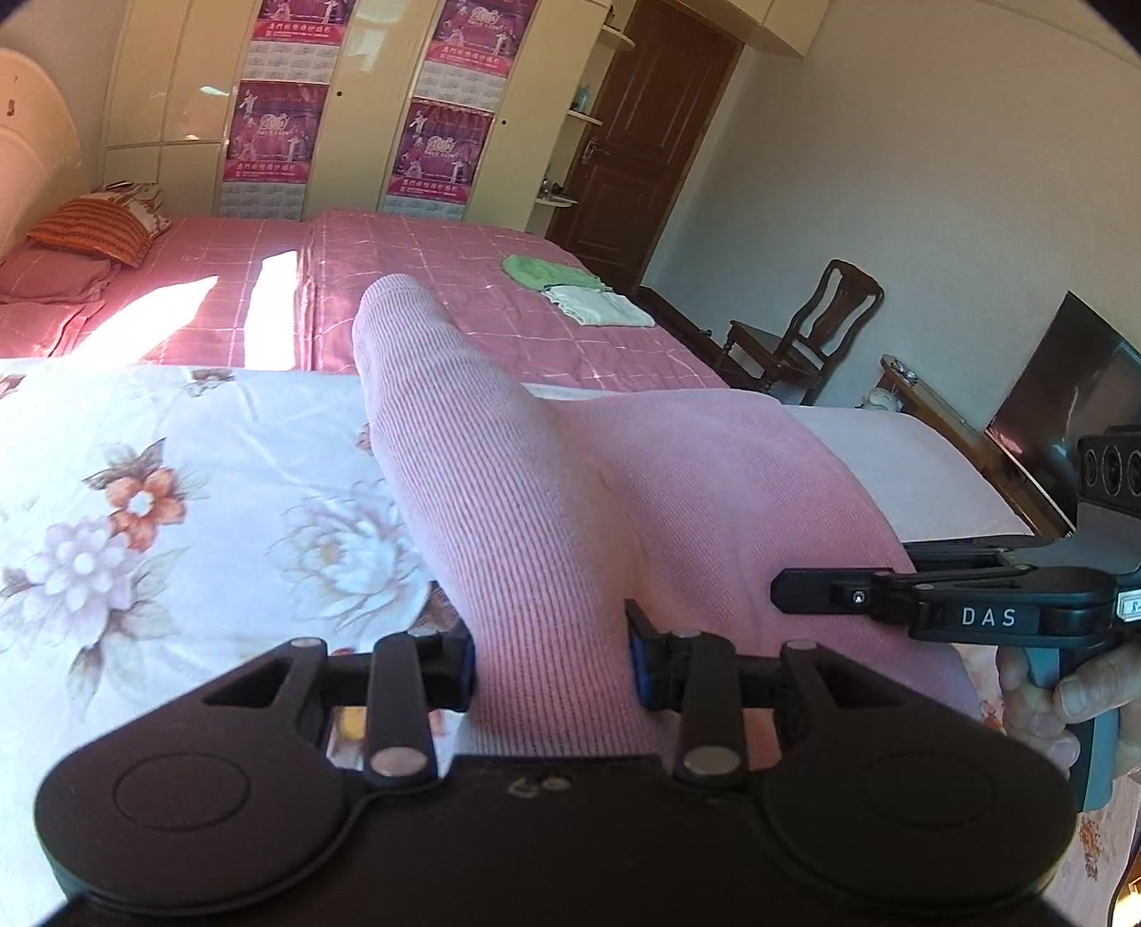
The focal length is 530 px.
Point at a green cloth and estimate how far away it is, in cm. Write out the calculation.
Location: (536, 274)
Opposite edges: (502, 267), (605, 291)
Apparent span = sqrt((605 - 502)^2 + (291 - 267)^2) = 106 px
Actual span: about 30.9 cm
Distance from the camera = focal length * actual span / apparent span = 530 * 30.9 / 106 = 154.5 cm
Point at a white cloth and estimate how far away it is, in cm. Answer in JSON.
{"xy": [592, 307], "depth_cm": 137.9}
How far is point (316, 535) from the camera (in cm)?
27.4
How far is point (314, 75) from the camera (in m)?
1.459
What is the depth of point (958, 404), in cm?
182.7
